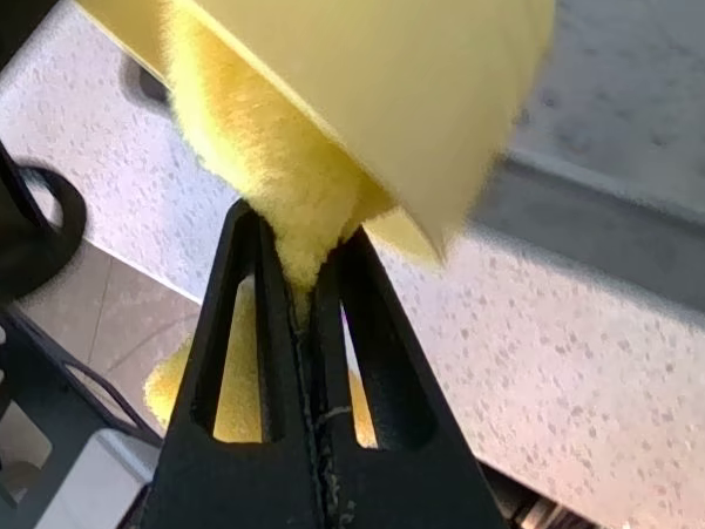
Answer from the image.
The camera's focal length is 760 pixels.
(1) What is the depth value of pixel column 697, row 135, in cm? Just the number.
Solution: 52.5
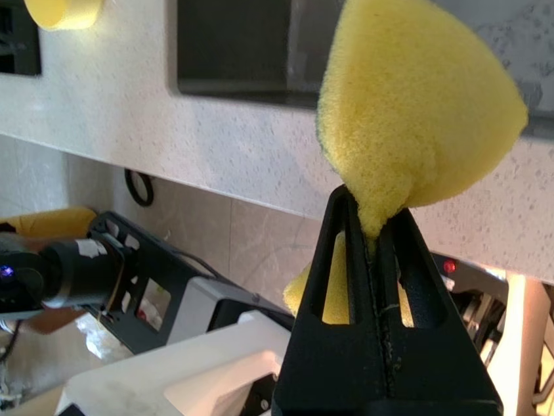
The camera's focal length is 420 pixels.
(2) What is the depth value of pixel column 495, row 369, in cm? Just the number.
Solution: 91.1
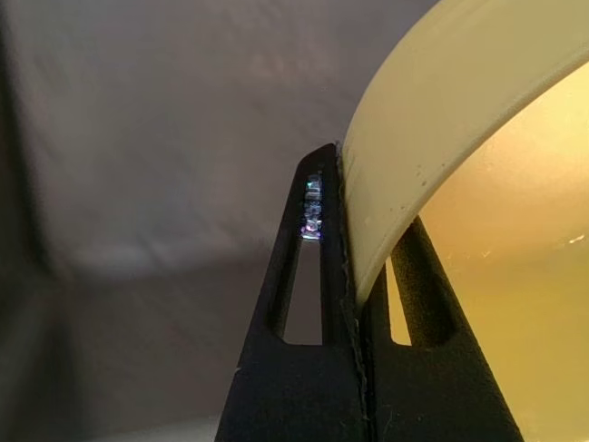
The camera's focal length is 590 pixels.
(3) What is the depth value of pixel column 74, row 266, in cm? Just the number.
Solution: 41.2
